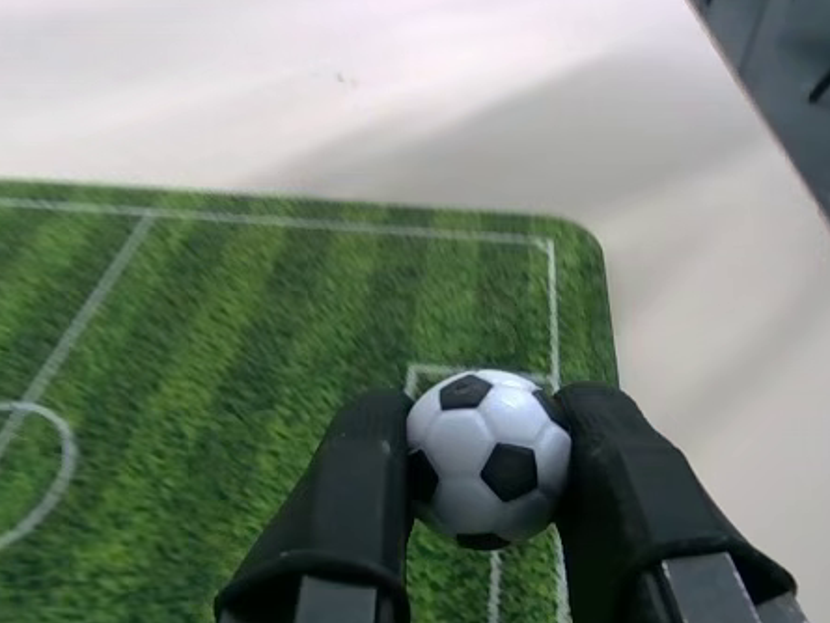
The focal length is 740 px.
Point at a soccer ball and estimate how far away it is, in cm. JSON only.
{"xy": [487, 437], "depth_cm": 8.4}
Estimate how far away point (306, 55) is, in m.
0.295
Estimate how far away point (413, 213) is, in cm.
20.2
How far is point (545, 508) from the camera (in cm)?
8.4
